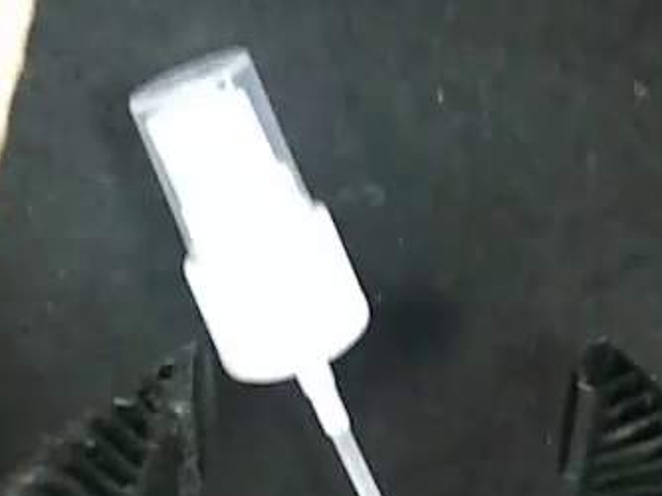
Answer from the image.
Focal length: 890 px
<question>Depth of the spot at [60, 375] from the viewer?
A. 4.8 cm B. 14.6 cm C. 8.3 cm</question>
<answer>B. 14.6 cm</answer>
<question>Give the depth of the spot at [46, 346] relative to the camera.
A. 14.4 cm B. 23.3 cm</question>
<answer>A. 14.4 cm</answer>
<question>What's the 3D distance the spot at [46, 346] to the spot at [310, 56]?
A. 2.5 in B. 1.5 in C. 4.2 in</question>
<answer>A. 2.5 in</answer>
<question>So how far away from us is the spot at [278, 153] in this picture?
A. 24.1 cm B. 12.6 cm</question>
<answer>B. 12.6 cm</answer>
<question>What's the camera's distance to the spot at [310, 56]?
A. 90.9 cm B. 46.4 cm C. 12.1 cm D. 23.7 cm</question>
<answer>C. 12.1 cm</answer>
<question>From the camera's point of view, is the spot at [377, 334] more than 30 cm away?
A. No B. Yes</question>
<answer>A. No</answer>
